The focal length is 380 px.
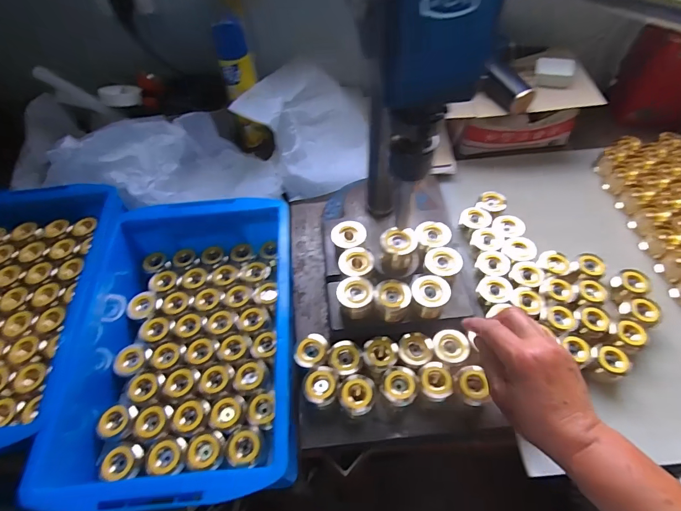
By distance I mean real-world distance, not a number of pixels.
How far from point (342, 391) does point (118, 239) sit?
1.160ft

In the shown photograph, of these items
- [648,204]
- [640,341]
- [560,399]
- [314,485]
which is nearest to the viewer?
[560,399]

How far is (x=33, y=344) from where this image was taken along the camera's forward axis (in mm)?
452

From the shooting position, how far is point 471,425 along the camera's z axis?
1.453 feet

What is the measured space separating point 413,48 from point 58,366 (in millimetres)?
439

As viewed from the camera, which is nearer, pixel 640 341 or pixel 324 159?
pixel 640 341

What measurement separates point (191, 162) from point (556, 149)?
26.64 inches

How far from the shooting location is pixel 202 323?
504 millimetres

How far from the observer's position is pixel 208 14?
637 mm

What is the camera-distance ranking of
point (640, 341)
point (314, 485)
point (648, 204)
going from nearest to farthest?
point (640, 341) → point (648, 204) → point (314, 485)

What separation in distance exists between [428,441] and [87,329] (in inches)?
16.34

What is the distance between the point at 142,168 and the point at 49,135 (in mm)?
202

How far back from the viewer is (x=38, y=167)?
0.643 meters

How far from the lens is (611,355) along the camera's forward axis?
0.463 meters

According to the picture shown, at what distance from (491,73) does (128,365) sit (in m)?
0.668

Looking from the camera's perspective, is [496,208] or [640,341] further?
[496,208]

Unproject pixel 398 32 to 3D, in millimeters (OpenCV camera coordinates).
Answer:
(33, -126, 217)

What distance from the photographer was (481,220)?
585 millimetres

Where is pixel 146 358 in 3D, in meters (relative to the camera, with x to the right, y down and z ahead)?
(-0.240, 0.127, 0.475)

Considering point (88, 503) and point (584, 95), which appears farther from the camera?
point (584, 95)

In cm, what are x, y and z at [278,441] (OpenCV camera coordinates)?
(-5.7, 17.1, 35.4)

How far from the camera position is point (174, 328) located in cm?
49.9

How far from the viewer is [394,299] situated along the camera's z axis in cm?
44.8
